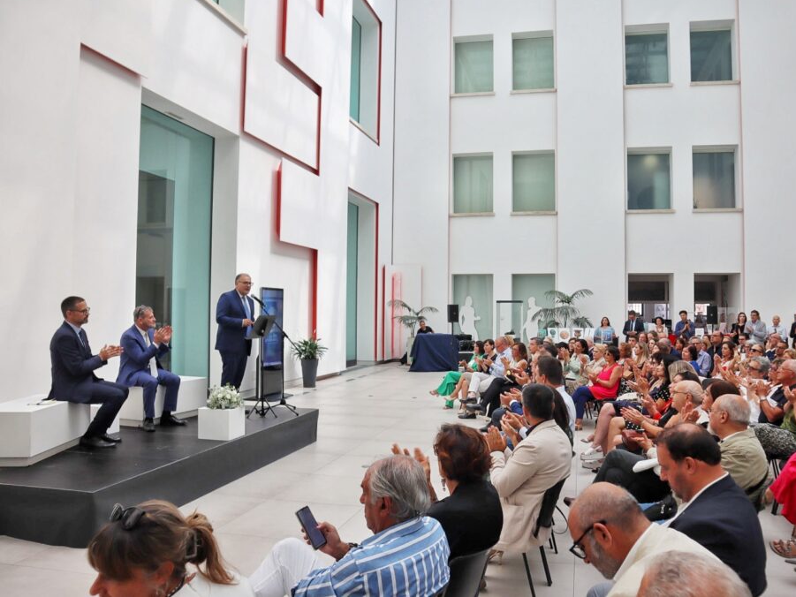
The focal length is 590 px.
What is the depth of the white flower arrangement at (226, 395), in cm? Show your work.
Opposite edges: (206, 402), (243, 399)
Real size ≈ 33.5 cm
Size in pixels = √((243 - 206)² + (402 - 399)²) = 37 px
Depth = focal length × real size / size in pixels = 590 × 33.5 / 37 = 534.2 cm
